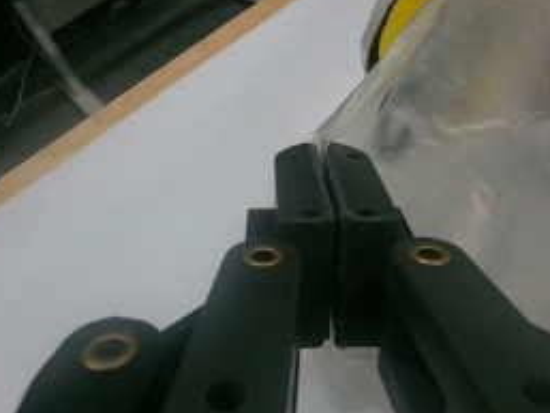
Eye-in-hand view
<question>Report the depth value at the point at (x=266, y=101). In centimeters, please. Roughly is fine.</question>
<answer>The depth is 34 cm.</answer>
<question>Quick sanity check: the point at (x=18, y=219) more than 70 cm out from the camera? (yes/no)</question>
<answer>No</answer>
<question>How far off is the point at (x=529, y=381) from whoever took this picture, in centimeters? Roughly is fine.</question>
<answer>Close to 5 cm.</answer>
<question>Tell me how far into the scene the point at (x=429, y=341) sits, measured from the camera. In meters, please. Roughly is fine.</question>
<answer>Maybe 0.06 m.</answer>
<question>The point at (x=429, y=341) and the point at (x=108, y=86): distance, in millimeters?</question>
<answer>Straight line: 1719 mm.</answer>
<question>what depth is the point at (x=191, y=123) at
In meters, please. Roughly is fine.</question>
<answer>Its depth is about 0.35 m.</answer>
